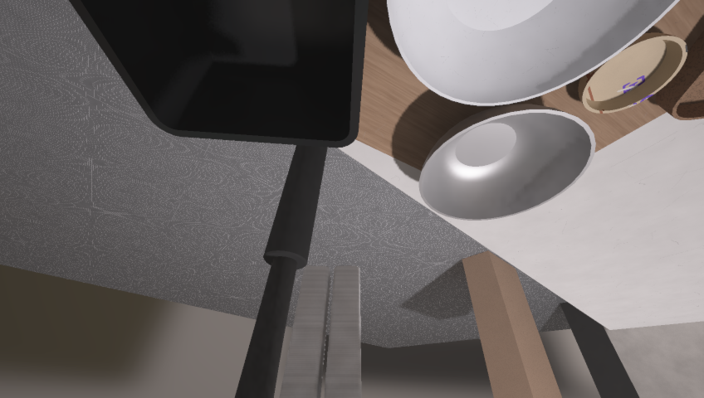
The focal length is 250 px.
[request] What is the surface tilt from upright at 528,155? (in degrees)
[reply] about 51°
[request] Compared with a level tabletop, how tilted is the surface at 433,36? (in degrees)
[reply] about 46°
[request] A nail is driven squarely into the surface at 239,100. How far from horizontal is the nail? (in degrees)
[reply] about 0°
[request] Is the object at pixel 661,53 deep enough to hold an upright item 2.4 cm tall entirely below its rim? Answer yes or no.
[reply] no
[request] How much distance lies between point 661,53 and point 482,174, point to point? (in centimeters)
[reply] about 16.4 cm
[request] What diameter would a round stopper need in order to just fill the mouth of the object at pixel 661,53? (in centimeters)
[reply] about 5.8 cm
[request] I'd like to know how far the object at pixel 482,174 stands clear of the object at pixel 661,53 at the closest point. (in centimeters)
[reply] about 2.1 cm
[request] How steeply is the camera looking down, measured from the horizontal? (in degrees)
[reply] about 38°
